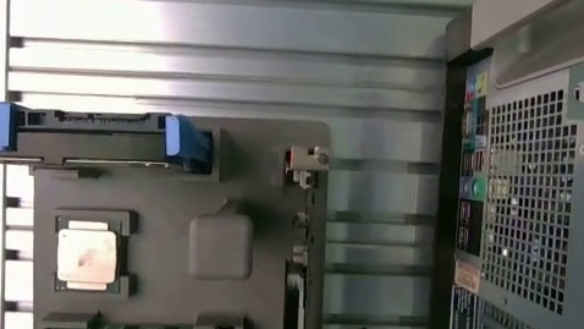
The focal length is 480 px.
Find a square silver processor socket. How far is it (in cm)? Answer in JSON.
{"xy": [87, 241], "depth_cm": 34.2}
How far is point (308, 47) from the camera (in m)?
0.360
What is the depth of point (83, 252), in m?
0.342
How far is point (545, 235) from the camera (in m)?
0.247
